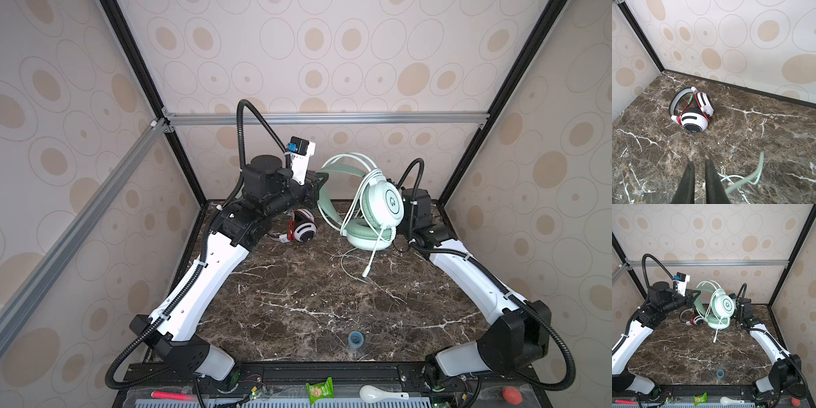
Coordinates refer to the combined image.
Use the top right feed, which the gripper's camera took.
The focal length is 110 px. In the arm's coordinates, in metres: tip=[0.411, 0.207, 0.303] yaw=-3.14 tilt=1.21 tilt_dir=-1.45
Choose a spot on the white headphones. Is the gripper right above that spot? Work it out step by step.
White headphones: at (692, 113)
Where the gripper would land: (730, 195)
Error right in the picture ≈ -0.079 m
Error up in the picture ≈ 0.196 m
Picture right, in the arm's axes = (cos(yaw), sin(yaw)) = (cos(-3.14), sin(-3.14)) = (-1.000, -0.002)
Picture up, in the arm's axes = (-sin(yaw), cos(yaw)) = (0.002, -1.000)
Move = error right × picture right + error up × picture up = -0.079 × (-1.000, -0.002) + 0.196 × (0.002, -1.000) = (0.079, -0.196) m
New position = tip + move = (0.411, 0.207) + (0.079, -0.196) = (0.490, 0.011) m
Length of the move = √(0.079² + (-0.196)²) = 0.211 m
Lined up (within 0.02 m)? 0.211 ≥ 0.02, so no
